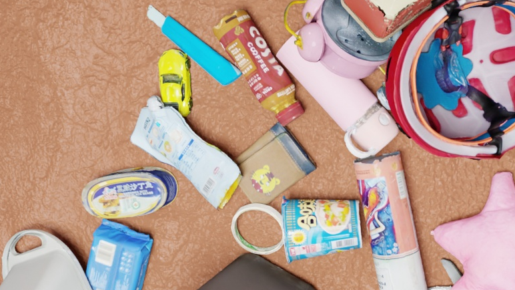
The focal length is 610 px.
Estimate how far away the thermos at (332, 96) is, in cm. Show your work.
Edge pixels: (292, 36), (382, 149)
Physical size across the line of sight: about 20.2 cm
Apparent size = sqrt((382 - 292)^2 + (149 - 36)^2) = 144 px
Depth = focal length * physical size / apparent size = 610 * 20.2 / 144 = 85.6 cm
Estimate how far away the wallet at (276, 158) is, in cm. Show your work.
Edge pixels: (241, 188), (299, 144)
Physical size across the line of sight: about 11.1 cm
Apparent size = sqrt((299 - 241)^2 + (188 - 144)^2) = 73 px
Depth = focal length * physical size / apparent size = 610 * 11.1 / 73 = 92.8 cm
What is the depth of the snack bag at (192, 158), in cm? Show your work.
Edge pixels: (139, 114), (235, 189)
Physical size across the line of sight: about 18.5 cm
Apparent size = sqrt((235 - 139)^2 + (189 - 114)^2) = 122 px
Depth = focal length * physical size / apparent size = 610 * 18.5 / 122 = 92.5 cm
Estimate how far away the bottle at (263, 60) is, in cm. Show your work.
Edge pixels: (226, 15), (293, 119)
Physical size across the line of sight: about 18.0 cm
Apparent size = sqrt((293 - 226)^2 + (119 - 15)^2) = 124 px
Depth = focal length * physical size / apparent size = 610 * 18.0 / 124 = 88.5 cm
